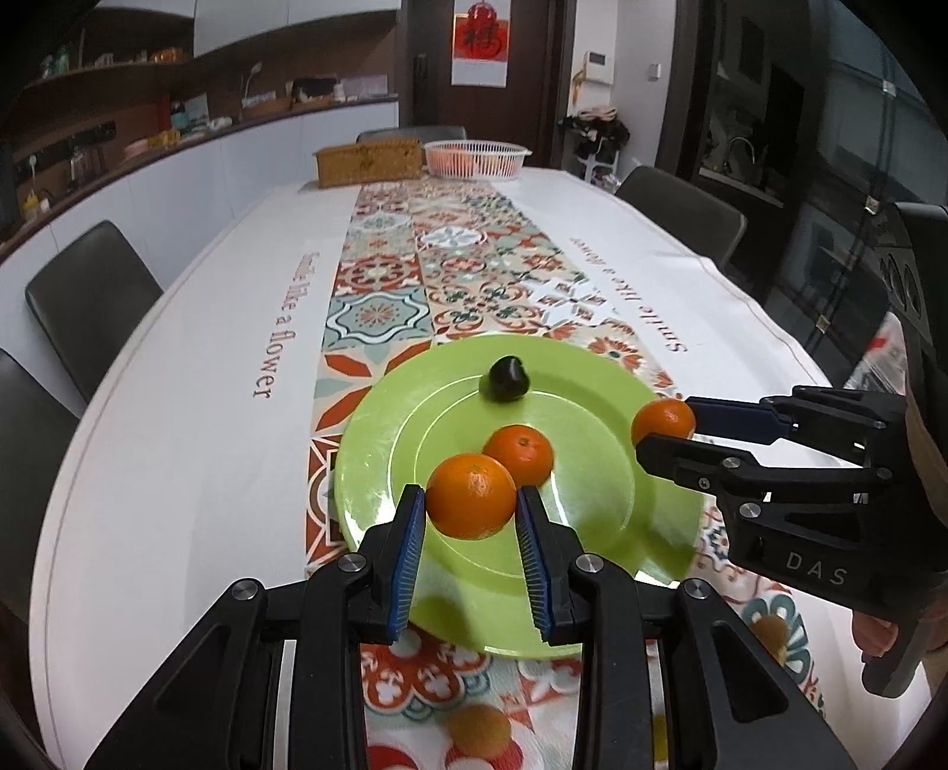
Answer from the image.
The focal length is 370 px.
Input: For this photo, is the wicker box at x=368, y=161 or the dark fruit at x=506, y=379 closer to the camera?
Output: dark fruit
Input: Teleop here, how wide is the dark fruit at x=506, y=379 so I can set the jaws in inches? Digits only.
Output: 1.1
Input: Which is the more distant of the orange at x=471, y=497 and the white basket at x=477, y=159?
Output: white basket
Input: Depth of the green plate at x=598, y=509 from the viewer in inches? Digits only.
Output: 7.6
